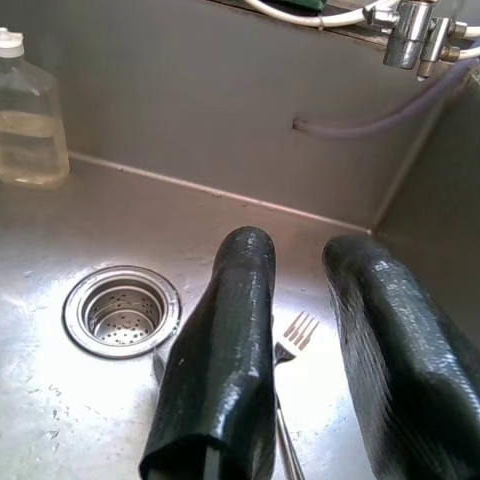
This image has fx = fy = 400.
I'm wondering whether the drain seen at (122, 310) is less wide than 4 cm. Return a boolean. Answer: false
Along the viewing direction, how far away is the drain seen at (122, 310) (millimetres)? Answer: 388 mm
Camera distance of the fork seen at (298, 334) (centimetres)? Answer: 38.8 cm
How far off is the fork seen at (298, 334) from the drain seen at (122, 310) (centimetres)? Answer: 17.3 cm
